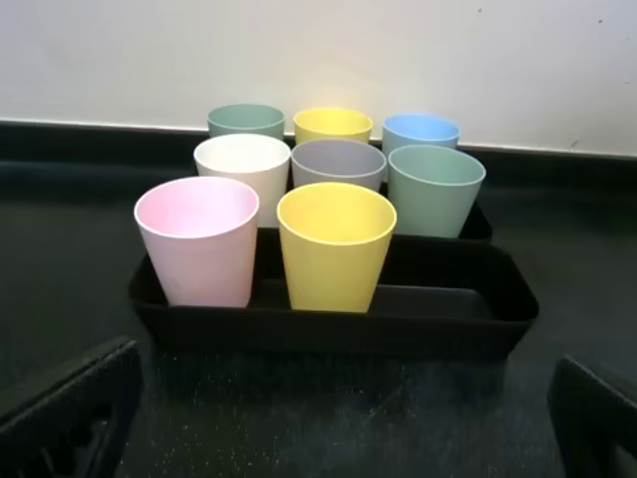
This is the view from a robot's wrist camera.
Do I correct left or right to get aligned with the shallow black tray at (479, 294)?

The shallow black tray at (479, 294) is positioned to the gripper's right.

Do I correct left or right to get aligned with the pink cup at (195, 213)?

The pink cup at (195, 213) is positioned to the gripper's left.

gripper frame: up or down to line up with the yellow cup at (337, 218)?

In the gripper's own frame, pointing straight at the yellow cup at (337, 218) requires the gripper to move down.

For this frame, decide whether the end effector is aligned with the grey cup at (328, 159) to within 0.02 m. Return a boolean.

false

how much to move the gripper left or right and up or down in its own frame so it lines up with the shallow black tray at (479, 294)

In gripper coordinates, pointing the fingers straight at the shallow black tray at (479, 294) calls for a shift of 0.112 m to the right and 0.122 m down.

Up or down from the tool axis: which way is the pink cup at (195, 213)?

For pointing at the pink cup at (195, 213), the required vertical shift in the tool frame is down.

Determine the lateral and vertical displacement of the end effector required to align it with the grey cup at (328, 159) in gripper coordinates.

To line the gripper up with the grey cup at (328, 159) in its own frame, it should move 0.016 m to the left and 0.035 m down.

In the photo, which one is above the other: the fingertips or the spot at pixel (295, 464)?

The fingertips appear above the spot at pixel (295, 464) in the photo.

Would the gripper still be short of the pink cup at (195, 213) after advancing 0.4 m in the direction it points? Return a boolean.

false

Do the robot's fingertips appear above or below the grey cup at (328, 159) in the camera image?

The robot's fingertips appear below the grey cup at (328, 159) in the camera image.

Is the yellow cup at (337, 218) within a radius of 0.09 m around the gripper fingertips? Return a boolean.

false

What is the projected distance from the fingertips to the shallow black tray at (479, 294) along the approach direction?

The forward offset of the shallow black tray at (479, 294) from the gripper's fingertips along the gripper's pointing direction is 0.231 m.

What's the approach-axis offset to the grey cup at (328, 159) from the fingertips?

Along the tool axis, the grey cup at (328, 159) sits beyond the tool tip by 0.307 m.

